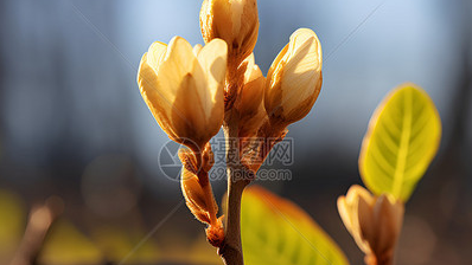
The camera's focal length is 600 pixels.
true width of the yellow flower bud located at (185,89): 0.5in
